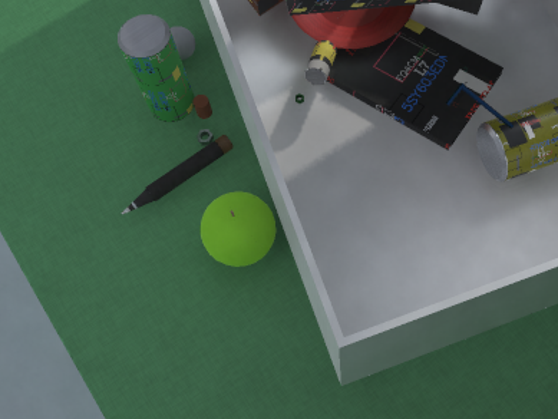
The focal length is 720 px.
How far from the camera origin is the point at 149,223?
79.1cm

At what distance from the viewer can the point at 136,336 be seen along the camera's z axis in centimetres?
74.3

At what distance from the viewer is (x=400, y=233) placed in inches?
29.81

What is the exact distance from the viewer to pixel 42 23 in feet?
2.991

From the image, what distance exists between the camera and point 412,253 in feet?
2.451

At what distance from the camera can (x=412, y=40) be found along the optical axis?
2.754 ft

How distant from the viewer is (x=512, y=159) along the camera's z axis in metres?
0.719

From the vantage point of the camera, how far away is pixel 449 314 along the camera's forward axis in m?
0.580
